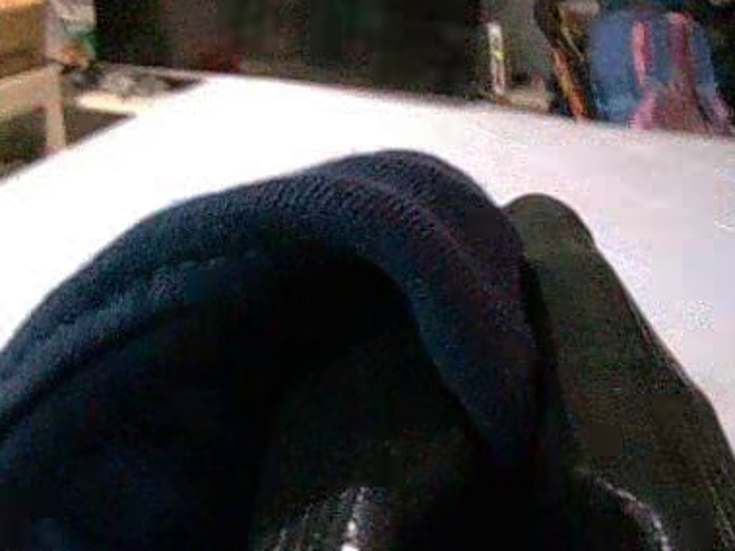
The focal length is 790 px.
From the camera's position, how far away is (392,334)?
2.63 inches

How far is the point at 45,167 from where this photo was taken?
0.589 m

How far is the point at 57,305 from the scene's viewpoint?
7.4 centimetres

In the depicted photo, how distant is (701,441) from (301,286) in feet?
0.110

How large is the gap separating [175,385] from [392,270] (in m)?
0.022

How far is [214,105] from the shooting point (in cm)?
81.3

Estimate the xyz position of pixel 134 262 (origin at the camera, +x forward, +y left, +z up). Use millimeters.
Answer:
(70, 20, 1)

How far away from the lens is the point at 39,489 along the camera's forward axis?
7.4 cm

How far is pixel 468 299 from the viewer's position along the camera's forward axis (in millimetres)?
61

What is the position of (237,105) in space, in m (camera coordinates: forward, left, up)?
(0.818, 0.136, 0.178)

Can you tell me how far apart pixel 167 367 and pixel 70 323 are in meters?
0.011

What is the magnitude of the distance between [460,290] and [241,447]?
26mm

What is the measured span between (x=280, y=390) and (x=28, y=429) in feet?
0.072

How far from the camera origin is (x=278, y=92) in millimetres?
864

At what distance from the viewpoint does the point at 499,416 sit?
0.061 meters

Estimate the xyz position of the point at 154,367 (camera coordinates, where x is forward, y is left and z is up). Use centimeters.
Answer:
(6.8, 1.8, -0.8)

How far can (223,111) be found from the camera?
796 mm

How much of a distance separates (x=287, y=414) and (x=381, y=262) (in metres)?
0.016
